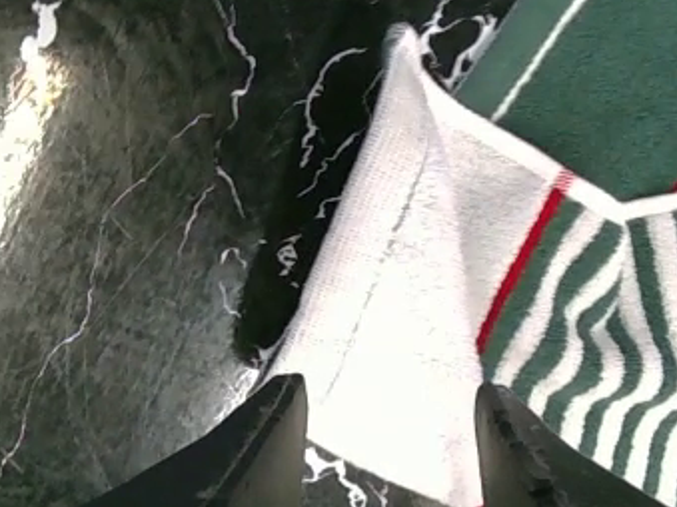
**Question:** How far does the camera sit from the point at (x=656, y=6)?
Options: 0.250 m | 0.063 m | 0.501 m | 0.125 m
**Answer:** 0.250 m

**Question:** How far does the camera sit from the point at (x=494, y=316)?
Options: 0.244 m | 0.488 m | 0.121 m
**Answer:** 0.244 m

**Question:** How far does the camera sit from the point at (x=72, y=4)?
Options: 0.157 m | 0.223 m
**Answer:** 0.223 m

